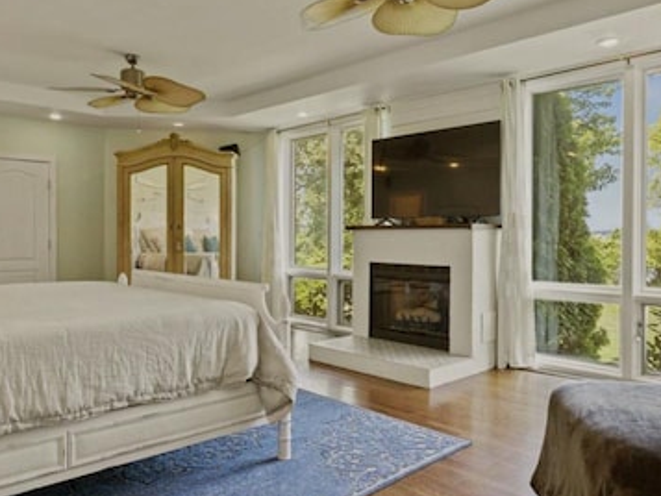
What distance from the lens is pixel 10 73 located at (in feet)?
16.5

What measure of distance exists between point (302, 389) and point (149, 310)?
72.6 inches

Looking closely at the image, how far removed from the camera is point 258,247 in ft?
23.4

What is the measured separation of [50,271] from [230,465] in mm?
4617

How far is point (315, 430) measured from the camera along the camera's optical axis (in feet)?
10.4

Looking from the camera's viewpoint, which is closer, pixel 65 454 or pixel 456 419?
pixel 65 454

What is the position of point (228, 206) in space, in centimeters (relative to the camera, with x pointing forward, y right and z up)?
(651, -120, 49)

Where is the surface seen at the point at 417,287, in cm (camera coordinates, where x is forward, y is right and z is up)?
(498, 79, -36)

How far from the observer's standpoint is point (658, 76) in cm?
402

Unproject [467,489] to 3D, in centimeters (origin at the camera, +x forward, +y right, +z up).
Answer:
(247, 61, -108)

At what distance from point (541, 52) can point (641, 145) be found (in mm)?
1046

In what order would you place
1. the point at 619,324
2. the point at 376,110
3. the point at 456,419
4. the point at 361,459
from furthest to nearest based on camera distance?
the point at 376,110 → the point at 619,324 → the point at 456,419 → the point at 361,459

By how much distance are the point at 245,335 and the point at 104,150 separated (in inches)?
196

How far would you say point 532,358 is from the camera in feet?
15.1

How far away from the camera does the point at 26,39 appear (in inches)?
163

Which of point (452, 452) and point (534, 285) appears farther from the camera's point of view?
point (534, 285)

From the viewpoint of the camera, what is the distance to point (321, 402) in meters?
3.71

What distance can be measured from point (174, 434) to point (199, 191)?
14.1ft

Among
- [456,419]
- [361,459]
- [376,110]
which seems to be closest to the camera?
[361,459]

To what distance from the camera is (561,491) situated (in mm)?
2060

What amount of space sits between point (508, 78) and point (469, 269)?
1.61 m

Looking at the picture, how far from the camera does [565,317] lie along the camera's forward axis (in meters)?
4.57

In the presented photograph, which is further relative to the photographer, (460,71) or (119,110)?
(119,110)
